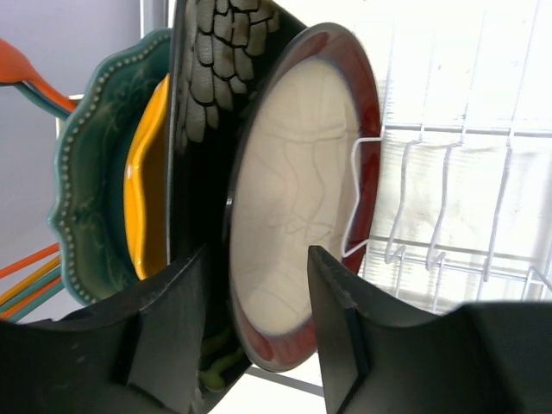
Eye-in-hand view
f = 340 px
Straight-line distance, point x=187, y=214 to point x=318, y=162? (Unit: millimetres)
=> 117
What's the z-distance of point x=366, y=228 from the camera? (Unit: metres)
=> 0.294
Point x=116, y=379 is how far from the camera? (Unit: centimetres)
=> 6.2
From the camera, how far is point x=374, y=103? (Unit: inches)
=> 10.2
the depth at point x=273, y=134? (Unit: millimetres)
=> 177
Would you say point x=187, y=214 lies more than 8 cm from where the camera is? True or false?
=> True
